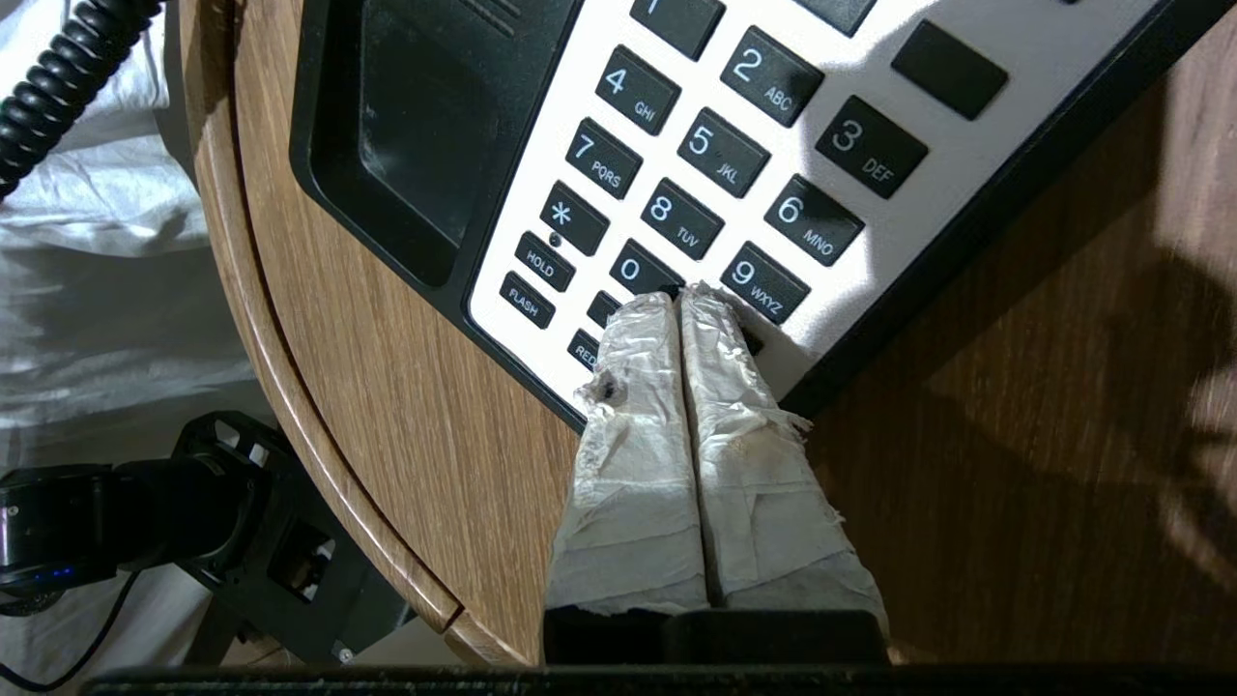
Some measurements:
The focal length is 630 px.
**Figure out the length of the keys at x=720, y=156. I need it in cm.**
That's around 1.5 centimeters.

